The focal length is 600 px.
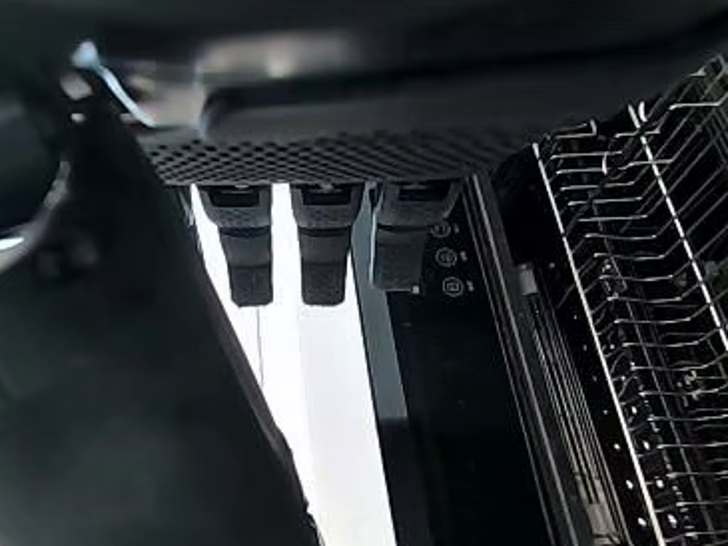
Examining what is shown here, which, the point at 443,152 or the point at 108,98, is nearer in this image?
the point at 108,98

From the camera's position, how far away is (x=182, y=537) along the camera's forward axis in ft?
0.206

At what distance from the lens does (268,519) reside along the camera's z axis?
0.229ft

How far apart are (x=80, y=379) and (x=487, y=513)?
0.344 metres

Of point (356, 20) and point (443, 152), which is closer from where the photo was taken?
point (356, 20)

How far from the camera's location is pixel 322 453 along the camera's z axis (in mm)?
316

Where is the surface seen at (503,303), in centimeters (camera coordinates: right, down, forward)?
(9.4, 2.3, 42.9)

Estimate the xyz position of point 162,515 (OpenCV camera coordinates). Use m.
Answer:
(-0.022, 0.026, 0.061)

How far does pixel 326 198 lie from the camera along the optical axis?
0.145 meters

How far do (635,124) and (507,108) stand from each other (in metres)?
0.617

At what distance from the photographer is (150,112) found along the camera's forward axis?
0.200 feet

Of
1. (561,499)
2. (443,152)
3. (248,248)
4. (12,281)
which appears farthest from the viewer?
(561,499)

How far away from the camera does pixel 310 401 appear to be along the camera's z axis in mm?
333

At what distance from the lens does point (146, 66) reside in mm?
53

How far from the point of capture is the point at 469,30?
52mm

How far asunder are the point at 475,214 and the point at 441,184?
36.5 cm
